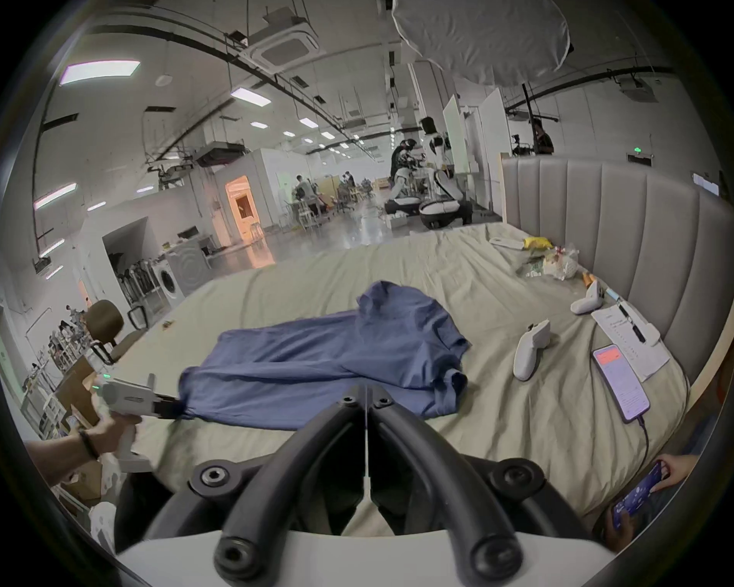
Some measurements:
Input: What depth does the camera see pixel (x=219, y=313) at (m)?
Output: 0.753 metres
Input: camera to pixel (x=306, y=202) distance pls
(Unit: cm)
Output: 582.8 centimetres
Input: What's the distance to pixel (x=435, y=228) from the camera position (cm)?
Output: 272.5 centimetres
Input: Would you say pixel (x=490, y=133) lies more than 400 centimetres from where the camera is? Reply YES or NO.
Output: NO
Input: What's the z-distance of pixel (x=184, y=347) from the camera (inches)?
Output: 22.7 inches
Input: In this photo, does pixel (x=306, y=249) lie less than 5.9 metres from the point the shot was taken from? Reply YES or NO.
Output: YES
